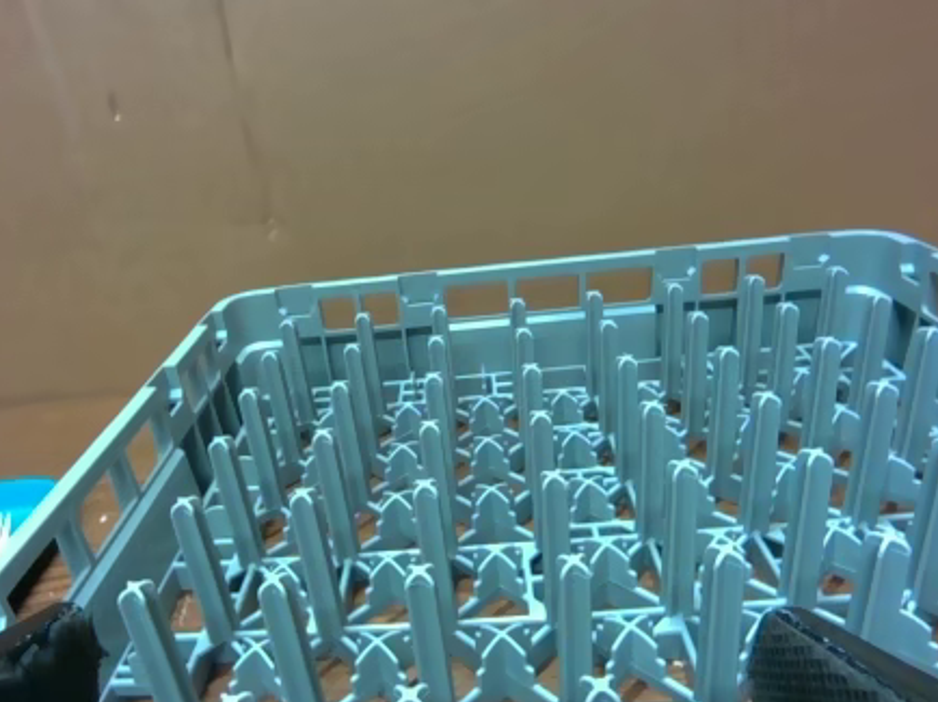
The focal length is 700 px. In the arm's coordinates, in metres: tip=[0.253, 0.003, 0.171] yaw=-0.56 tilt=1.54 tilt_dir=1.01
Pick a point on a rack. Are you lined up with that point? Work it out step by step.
Rack: at (604, 497)
Spot straight below the gripper: below the image
Gap right in the image: about 0.081 m
Gap up in the image: about 0.259 m
Image right, in the arm's axes = (cos(yaw), sin(yaw)) = (cos(-0.56), sin(-0.56)) = (0.847, -0.531)
Image up, in the arm's axes = (-sin(yaw), cos(yaw)) = (0.531, 0.847)
Move = gap right * image right + gap up * image up = 0.081 * (0.847, -0.531) + 0.259 * (0.531, 0.847) = (0.206, 0.176) m
New position = tip + move = (0.253, 0.003) + (0.206, 0.176) = (0.459, 0.179) m
Length of the move = sqrt(0.206^2 + 0.176^2) = 0.271 m
Lined up (within 0.02 m)? 0.271 >= 0.02, so no
